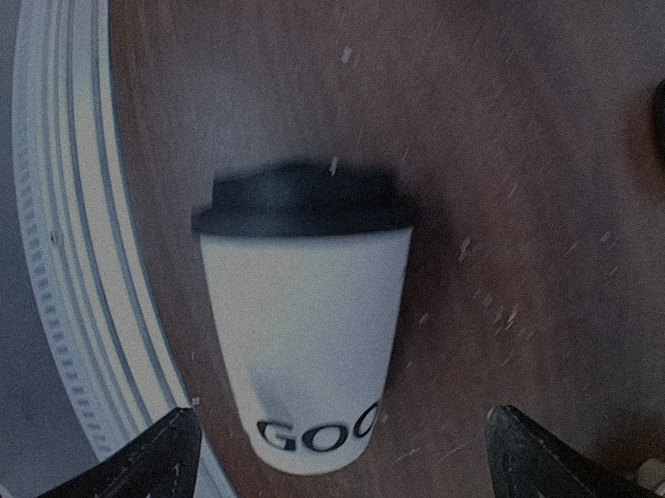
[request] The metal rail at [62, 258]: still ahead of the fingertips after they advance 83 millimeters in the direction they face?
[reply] Yes.
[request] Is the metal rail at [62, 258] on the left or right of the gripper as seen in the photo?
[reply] Left.
